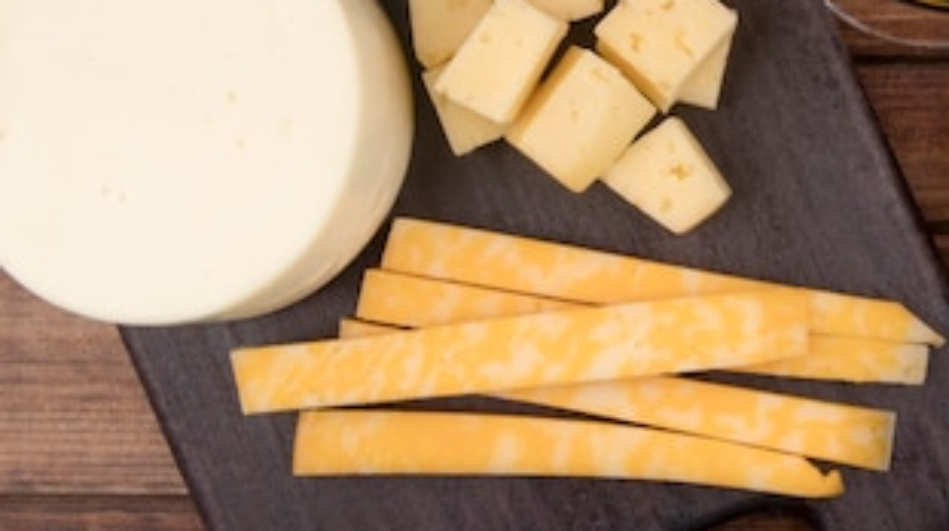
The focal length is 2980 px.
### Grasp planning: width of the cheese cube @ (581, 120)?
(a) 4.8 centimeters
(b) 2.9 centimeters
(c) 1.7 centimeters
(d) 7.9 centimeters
(c)

